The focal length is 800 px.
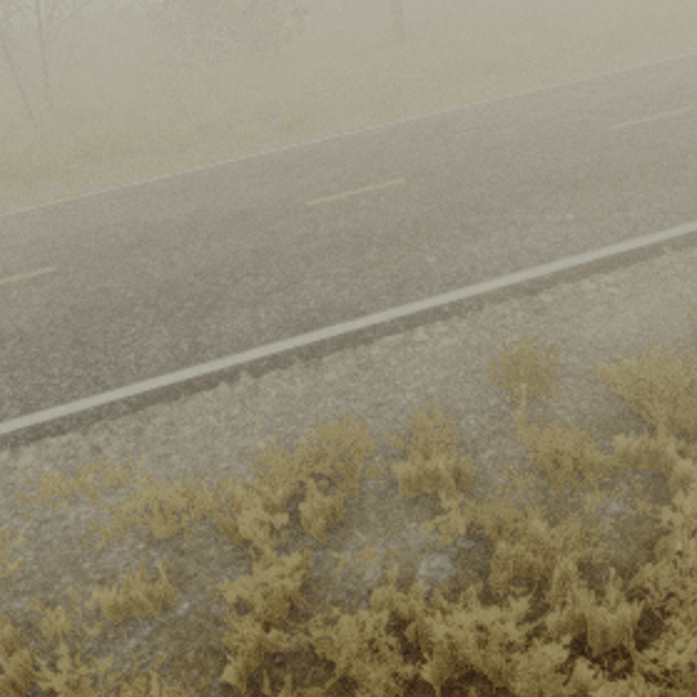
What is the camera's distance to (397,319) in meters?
8.44

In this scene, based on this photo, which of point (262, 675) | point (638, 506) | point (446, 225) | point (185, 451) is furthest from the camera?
point (446, 225)

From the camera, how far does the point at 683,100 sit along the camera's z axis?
13.0m

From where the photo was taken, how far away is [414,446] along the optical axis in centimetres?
626

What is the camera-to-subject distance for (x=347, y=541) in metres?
5.86

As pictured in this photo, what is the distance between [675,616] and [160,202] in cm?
1028

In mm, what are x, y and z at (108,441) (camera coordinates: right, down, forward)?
(-2208, 889, 7570)

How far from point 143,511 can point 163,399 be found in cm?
198

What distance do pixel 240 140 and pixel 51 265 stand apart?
20.1 feet

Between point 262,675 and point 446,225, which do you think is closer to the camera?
point 262,675

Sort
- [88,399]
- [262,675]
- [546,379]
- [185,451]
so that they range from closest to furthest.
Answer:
[262,675], [546,379], [185,451], [88,399]

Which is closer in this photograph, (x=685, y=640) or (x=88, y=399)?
(x=685, y=640)

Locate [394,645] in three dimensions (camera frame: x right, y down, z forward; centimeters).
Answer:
(29, 180, 471)

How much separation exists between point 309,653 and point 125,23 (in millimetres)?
26884

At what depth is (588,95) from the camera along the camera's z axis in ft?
47.1

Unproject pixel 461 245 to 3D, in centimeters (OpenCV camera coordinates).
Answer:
(140, -123, 960)

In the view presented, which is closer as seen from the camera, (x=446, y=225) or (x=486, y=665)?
(x=486, y=665)

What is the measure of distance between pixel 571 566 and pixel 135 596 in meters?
2.96

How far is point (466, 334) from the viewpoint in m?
8.17

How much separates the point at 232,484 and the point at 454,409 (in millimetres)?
2038

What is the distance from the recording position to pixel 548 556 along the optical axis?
5.24m

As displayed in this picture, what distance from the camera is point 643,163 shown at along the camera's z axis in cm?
1090

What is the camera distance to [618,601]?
4.89 meters
